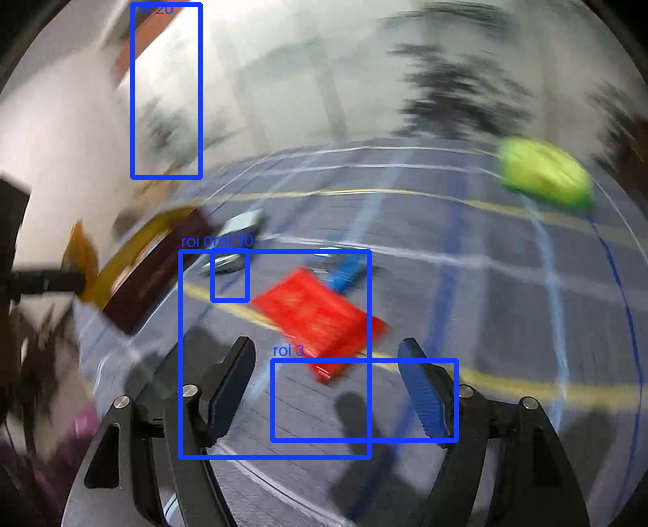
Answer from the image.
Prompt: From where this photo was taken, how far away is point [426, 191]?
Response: 11.7 in

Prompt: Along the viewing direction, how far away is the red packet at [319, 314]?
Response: 7.3 in

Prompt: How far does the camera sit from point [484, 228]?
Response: 8.7 in

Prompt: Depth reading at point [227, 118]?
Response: 49.2 in

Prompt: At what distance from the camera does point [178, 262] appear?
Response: 12.7 in

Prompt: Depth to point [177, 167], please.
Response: 51.3 in

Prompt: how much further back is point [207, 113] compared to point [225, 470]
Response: 45.8 in

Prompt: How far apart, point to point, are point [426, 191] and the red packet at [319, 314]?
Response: 8.9 in

